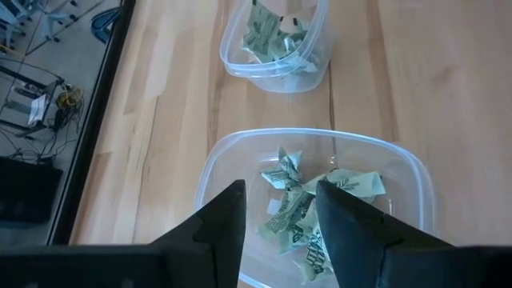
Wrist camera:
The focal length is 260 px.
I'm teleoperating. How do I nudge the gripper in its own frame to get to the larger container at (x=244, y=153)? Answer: left: 0.023 m, then down: 0.033 m, then forward: 0.128 m
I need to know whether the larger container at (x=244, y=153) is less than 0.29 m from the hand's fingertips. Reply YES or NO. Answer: YES
